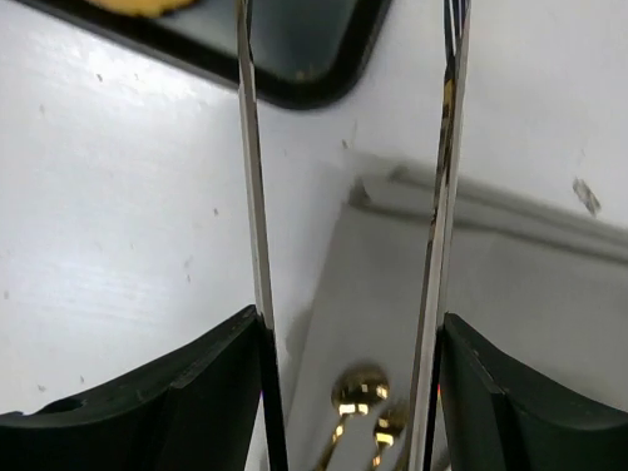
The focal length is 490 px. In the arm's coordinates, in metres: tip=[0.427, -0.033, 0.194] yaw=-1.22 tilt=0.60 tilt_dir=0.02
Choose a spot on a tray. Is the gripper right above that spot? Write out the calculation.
Tray: at (317, 15)
Going straight down, the gripper lands at: (301, 203)
Gap right in the picture ≈ 0.013 m
Gap up in the picture ≈ 0.108 m
Picture right, in the arm's axes = (cos(yaw), sin(yaw)) = (cos(-1.22), sin(-1.22)) = (0.344, -0.939)
Picture up, in the arm's axes = (-sin(yaw), cos(yaw)) = (0.939, 0.344)
Move = gap right * picture right + gap up * picture up = 0.013 * (0.344, -0.939) + 0.108 * (0.939, 0.344) = (0.106, 0.025) m
Goal = tip + move = (0.427, -0.033) + (0.106, 0.025) = (0.533, -0.008) m
Distance to move = sqrt(0.106^2 + 0.025^2) = 0.109 m
Lined up (within 0.02 m)? 0.109 >= 0.02, so no
